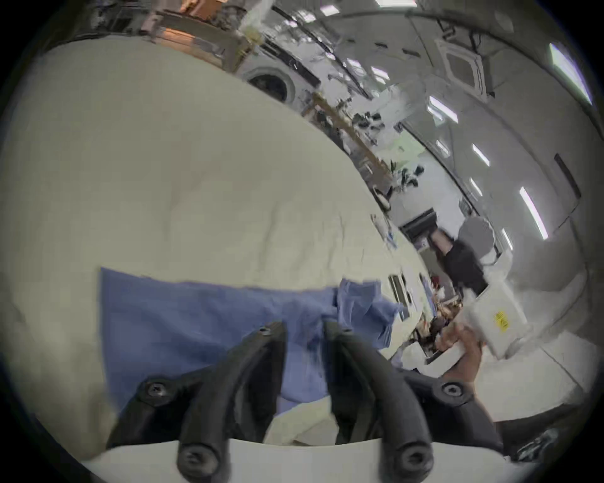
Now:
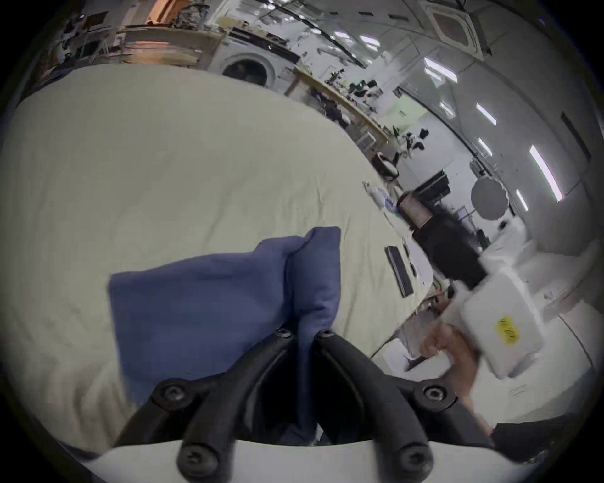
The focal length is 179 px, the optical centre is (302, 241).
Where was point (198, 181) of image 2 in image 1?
[250, 190]
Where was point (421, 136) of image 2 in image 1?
[416, 173]
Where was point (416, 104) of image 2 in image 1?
[414, 141]
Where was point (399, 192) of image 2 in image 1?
[392, 226]
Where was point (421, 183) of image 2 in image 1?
[410, 219]
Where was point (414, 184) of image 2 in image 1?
[404, 219]
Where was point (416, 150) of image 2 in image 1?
[410, 186]
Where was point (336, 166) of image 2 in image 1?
[350, 197]
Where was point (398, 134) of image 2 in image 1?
[394, 169]
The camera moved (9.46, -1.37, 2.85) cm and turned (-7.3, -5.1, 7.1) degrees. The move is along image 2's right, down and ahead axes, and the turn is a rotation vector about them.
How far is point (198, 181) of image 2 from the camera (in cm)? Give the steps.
Same point in image 1: (250, 190)
Lens distortion: too large to triangulate
Estimated depth ≈ 24.7 cm
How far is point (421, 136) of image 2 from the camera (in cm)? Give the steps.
Same point in image 1: (416, 173)
Lens distortion: too large to triangulate
Estimated depth ≈ 291.2 cm
